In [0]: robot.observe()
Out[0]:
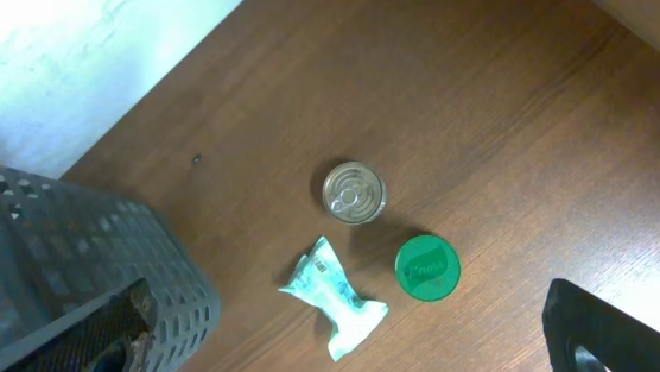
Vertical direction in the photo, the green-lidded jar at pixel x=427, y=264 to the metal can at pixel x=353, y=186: up.
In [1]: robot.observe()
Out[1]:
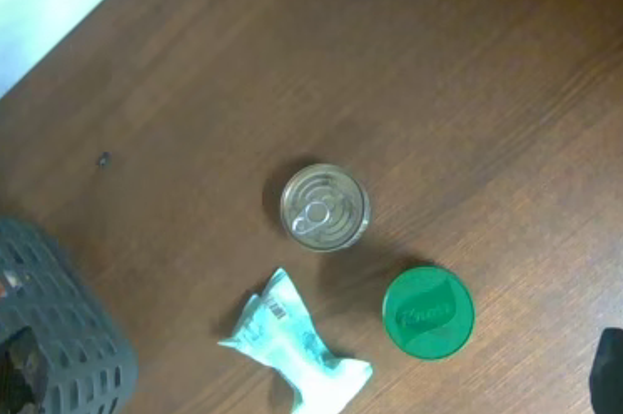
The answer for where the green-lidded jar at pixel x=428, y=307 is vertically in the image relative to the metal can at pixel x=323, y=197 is down.
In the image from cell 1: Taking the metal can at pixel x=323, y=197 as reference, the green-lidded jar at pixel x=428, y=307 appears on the right side in the photo.
